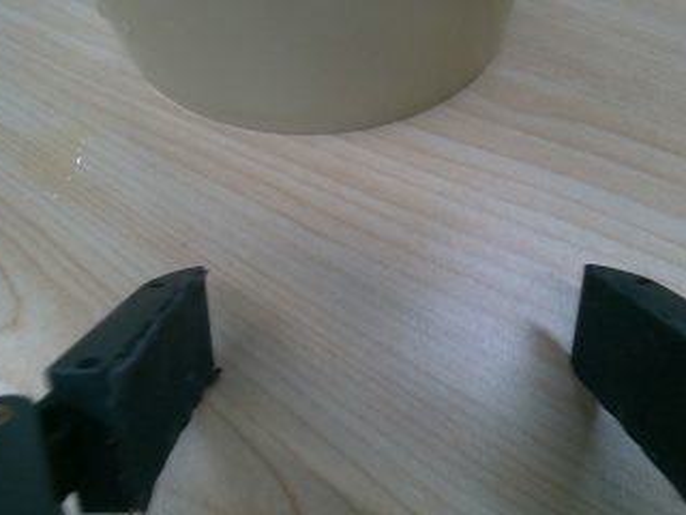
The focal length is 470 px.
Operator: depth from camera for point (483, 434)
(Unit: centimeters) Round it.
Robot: I'd estimate 9 cm.
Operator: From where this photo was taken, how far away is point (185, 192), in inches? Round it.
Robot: About 5 in from the camera.
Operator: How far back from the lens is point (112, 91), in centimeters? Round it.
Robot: About 14 cm.
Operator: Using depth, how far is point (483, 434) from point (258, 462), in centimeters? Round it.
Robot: My estimate is 5 cm.
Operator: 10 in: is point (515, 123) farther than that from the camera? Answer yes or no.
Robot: no
